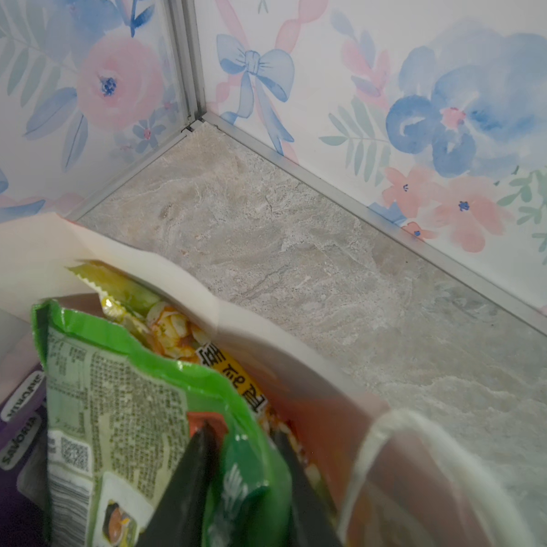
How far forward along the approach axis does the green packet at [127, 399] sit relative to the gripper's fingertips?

I'd say 1.2 cm.

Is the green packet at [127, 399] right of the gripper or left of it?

Left for the green packet at [127, 399].

